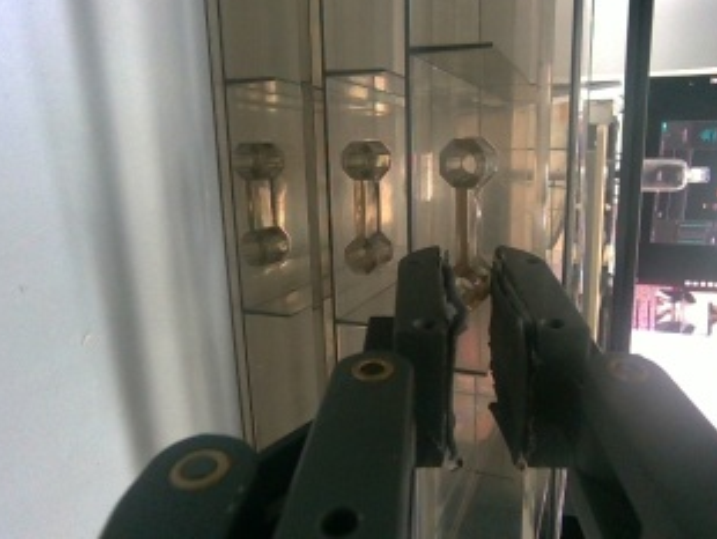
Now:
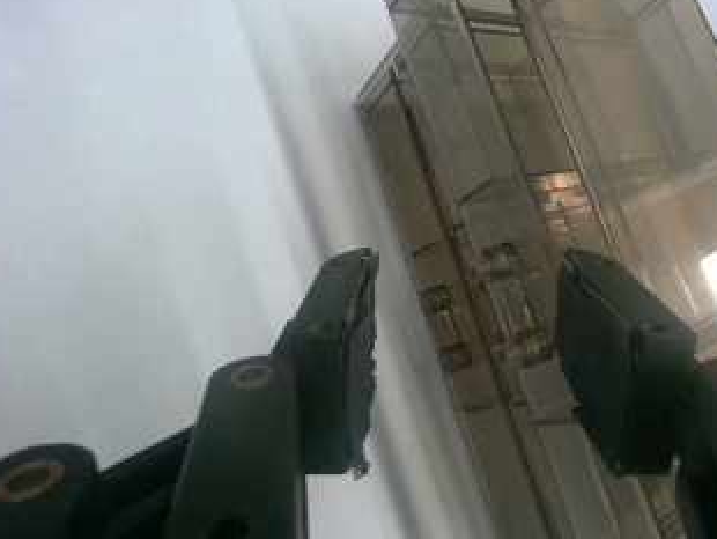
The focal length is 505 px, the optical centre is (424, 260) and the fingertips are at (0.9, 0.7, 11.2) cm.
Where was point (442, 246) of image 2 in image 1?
[294, 90]
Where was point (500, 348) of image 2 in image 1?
[339, 248]
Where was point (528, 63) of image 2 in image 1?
out of view
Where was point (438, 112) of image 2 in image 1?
out of view
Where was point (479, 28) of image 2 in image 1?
out of view
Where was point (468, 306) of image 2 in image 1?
[305, 184]
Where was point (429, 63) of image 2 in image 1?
out of view
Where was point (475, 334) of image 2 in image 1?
[302, 219]
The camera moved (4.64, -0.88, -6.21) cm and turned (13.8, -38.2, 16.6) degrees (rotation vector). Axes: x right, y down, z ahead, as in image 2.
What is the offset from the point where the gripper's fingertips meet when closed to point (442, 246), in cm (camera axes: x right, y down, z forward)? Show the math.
Same point in image 1: (294, 90)
Lens distortion: small
Without the rotation = (294, 90) rotated by (-13.8, 38.2, -16.6) degrees = (614, 210)
Disparity in x = 614 - 442 = 172 px
Pixels from centre = 614 - 424 = 190 px
Depth = (focal length * move right - pixels from centre * move ahead) / disparity = (505 * 4.64 - 190 * (-6.21)) / 172 = (2343.2 - (-1179.9)) / 172 = 3523.1 / 172 = 20.5 cm
Right of the camera = (x - centre x) * depth / focal length = (442 - 424) * 20.5 / 505 = 0.7 cm
Down from the camera = (y - centre y) * depth / focal length = (246 - 260) * 20.5 / 505 = -0.6 cm
From the fingertips = (right, down, depth) - fingertips = (0.7, -0.6, 20.5) - (0.9, 0.7, 11.2) = (-0.2, -1.3, 9.3) cm
Would the fingertips close on that exact spot? no
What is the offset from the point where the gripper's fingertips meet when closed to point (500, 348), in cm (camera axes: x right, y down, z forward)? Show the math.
Same point in image 1: (339, 248)
Lens distortion: small
Without the rotation = (339, 248) rotated by (-13.8, 38.2, -16.6) degrees = (720, 354)
Disparity in x = 720 - 500 = 220 px
Pixels from centre = 720 - 424 = 296 px
Depth = (focal length * move right - pixels from centre * move ahead) / disparity = (505 * 4.64 - 296 * (-6.21)) / 220 = (2343.2 - (-1838.16)) / 220 = 4181.36 / 220 = 19.0 cm
Right of the camera = (x - centre x) * depth / focal length = (500 - 424) * 19.0 / 505 = 2.9 cm
Down from the camera = (y - centre y) * depth / focal length = (348 - 260) * 19.0 / 505 = 3.3 cm
From the fingertips = (right, down, depth) - fingertips = (2.9, 3.3, 19.0) - (0.9, 0.7, 11.2) = (2.0, 2.6, 7.8) cm
Would the fingertips close on that exact spot? no
